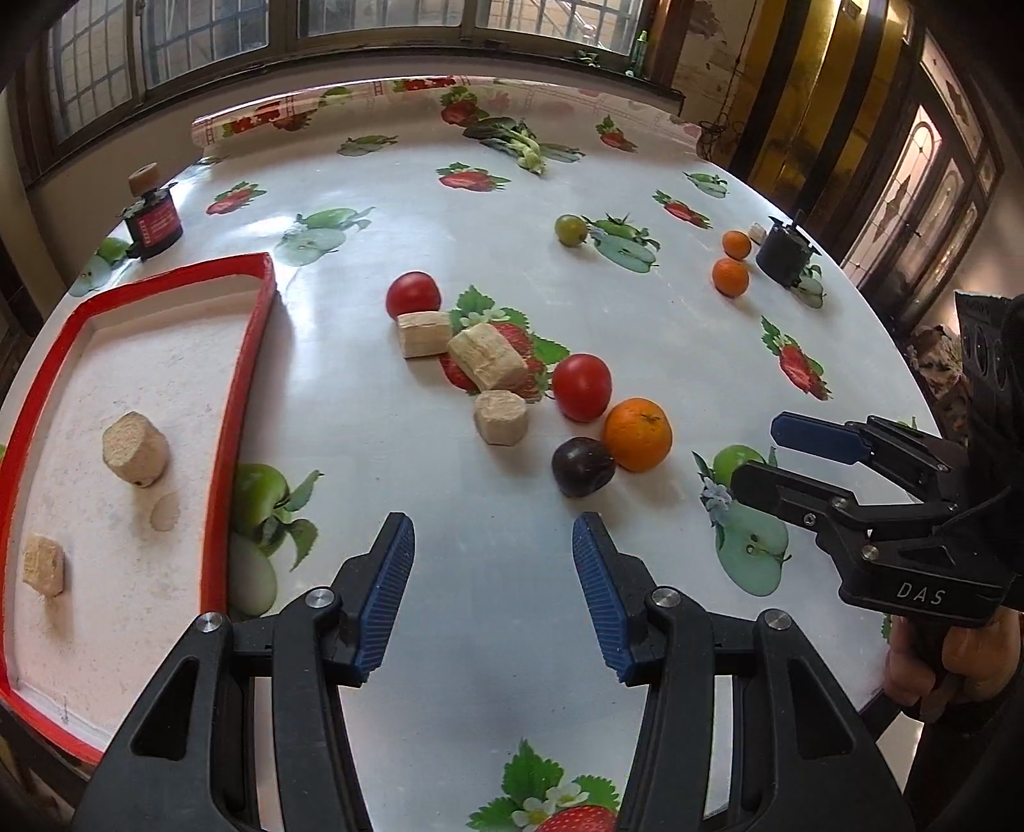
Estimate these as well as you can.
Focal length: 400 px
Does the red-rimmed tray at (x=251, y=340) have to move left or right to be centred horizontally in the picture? right
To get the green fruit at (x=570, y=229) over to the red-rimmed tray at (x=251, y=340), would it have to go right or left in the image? left
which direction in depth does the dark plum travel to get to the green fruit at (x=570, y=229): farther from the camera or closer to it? farther
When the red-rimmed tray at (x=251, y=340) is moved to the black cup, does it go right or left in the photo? right
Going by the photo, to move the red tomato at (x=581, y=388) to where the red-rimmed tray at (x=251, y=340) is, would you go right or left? left
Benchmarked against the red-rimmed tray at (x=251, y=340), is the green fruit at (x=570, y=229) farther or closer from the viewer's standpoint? farther
